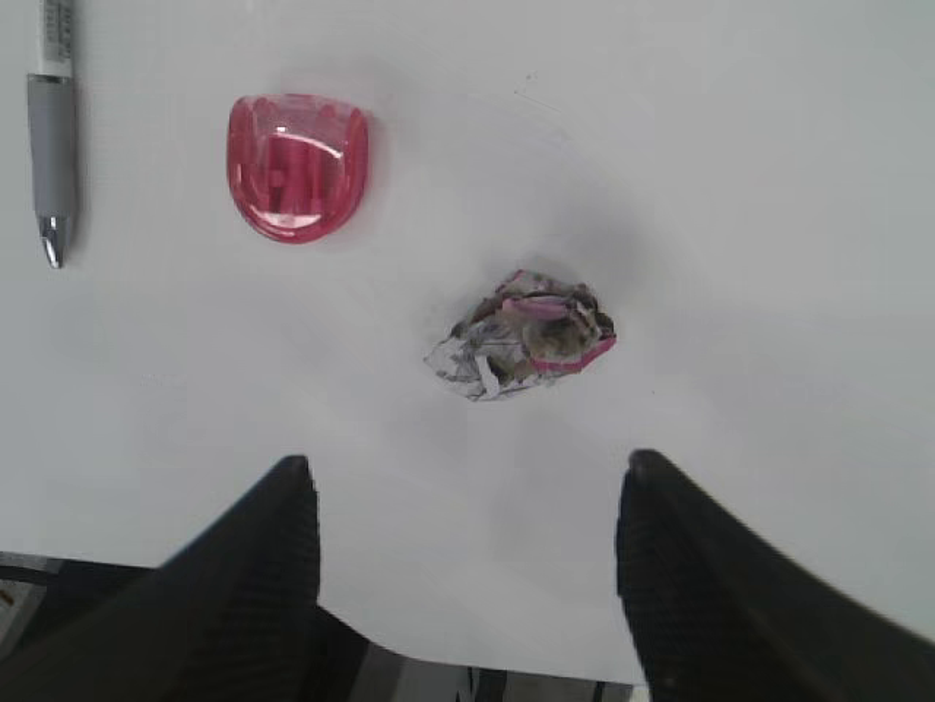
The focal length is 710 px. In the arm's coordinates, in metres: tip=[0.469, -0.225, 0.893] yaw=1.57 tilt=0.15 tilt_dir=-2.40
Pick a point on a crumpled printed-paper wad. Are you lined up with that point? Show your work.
Crumpled printed-paper wad: pixel (522, 334)
Spot straight below the gripper: (488, 316)
Gap right in the picture ≈ 0.010 m
Gap up in the picture ≈ -0.002 m
Picture right, in the arm's axes = (cos(yaw), sin(yaw)) = (cos(1.57), sin(1.57)) = (0.001, 1.000)
Picture up, in the arm's axes = (-sin(yaw), cos(yaw)) = (-1.000, 0.001)
Move = gap right * picture right + gap up * picture up = 0.010 * (0.001, 1.000) + (-0.002) * (-1.000, 0.001) = (0.002, 0.010) m
New position = tip + move = (0.469, -0.225) + (0.002, 0.010) = (0.471, -0.215) m
Distance to move = sqrt(0.002^2 + 0.010^2) = 0.010 m
Lined up (within 0.02 m)? 0.010 < 0.02, so yes
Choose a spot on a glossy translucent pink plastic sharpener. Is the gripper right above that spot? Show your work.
Glossy translucent pink plastic sharpener: pixel (295, 164)
Spot straight below the gripper: (488, 316)
Gap right in the picture ≈ -0.054 m
Gap up in the picture ≈ 0.042 m
Picture right, in the arm's axes = (cos(yaw), sin(yaw)) = (cos(1.57), sin(1.57)) = (0.001, 1.000)
Picture up, in the arm's axes = (-sin(yaw), cos(yaw)) = (-1.000, 0.001)
Move = gap right * picture right + gap up * picture up = -0.054 * (0.001, 1.000) + 0.042 * (-1.000, 0.001) = (-0.042, -0.054) m
New position = tip + move = (0.469, -0.225) + (-0.042, -0.054) = (0.427, -0.279) m
Distance to move = sqrt((-0.042)^2 + (-0.054)^2) = 0.068 m
Lined up (within 0.02 m)? 0.068 >= 0.02, so no
